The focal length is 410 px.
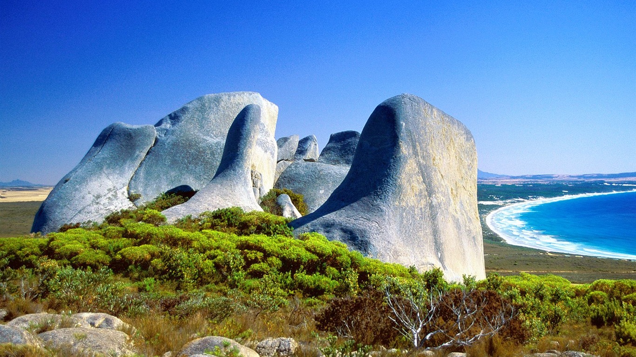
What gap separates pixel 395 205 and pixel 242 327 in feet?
19.4

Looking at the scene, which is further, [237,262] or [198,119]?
[198,119]

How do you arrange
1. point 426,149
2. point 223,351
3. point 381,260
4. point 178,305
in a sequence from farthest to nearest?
point 426,149, point 381,260, point 178,305, point 223,351

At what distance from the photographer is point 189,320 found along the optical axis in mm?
4871

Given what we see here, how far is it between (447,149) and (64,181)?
44.7 ft

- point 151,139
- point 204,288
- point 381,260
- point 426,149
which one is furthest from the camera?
point 151,139

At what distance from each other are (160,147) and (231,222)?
8.44 m

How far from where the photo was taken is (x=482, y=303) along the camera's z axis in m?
5.00

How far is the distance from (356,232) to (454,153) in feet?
18.6

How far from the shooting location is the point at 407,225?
10016mm

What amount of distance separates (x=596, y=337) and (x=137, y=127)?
55.5 feet

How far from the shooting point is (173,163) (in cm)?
1775

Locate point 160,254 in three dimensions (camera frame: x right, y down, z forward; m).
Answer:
(-3.01, 1.45, 7.95)

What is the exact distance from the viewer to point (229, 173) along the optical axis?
15.3m

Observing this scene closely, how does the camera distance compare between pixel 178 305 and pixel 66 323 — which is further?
pixel 178 305

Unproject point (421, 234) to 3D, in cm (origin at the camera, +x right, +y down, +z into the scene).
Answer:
(257, 141, 1032)

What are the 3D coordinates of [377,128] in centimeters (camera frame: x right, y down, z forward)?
(158, -131, 1094)

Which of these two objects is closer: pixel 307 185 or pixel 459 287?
pixel 459 287

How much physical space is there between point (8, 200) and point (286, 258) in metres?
74.5

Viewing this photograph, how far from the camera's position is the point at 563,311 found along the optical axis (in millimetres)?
6535

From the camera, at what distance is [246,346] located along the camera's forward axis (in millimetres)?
4246

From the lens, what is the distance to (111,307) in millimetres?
5285

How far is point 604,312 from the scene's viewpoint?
6719mm
